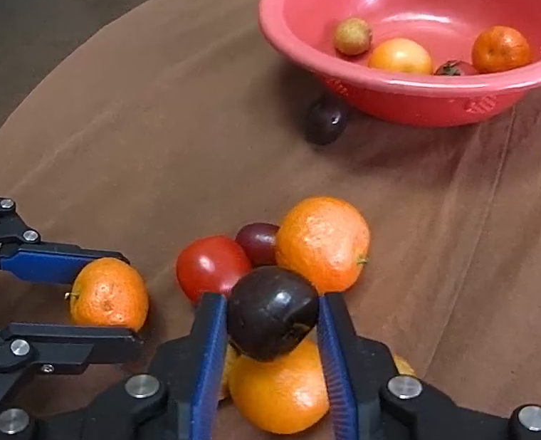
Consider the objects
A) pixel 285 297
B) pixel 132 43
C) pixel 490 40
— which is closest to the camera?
pixel 285 297

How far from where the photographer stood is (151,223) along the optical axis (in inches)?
8.99

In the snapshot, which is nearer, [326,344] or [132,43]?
[326,344]

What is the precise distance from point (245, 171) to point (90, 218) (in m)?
0.096

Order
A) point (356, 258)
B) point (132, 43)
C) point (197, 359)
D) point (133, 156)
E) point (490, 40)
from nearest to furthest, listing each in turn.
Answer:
point (197, 359), point (356, 258), point (490, 40), point (133, 156), point (132, 43)

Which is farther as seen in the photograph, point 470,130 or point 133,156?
point 133,156

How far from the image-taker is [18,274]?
0.176 metres

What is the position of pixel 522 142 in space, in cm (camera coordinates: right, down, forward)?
(13.6, -4.0, 20.6)

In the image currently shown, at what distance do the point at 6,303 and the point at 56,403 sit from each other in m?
0.077

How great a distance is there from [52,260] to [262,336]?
0.366 ft

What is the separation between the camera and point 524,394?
0.138m

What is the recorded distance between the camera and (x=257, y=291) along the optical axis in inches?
4.86

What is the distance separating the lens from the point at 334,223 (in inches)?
6.48

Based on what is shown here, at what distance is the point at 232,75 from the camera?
0.963 ft

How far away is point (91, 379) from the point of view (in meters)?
0.180

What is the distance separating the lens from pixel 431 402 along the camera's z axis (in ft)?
0.247

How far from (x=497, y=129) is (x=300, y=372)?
0.560ft

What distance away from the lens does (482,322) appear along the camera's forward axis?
6.26 inches

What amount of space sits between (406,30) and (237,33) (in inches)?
5.27

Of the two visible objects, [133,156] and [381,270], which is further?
[133,156]

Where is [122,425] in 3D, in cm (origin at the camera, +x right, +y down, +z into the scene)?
(-2.6, 3.7, 7.0)

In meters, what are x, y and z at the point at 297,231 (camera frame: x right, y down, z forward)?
(0.010, 0.004, 0.165)

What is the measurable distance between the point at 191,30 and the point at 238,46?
63 mm
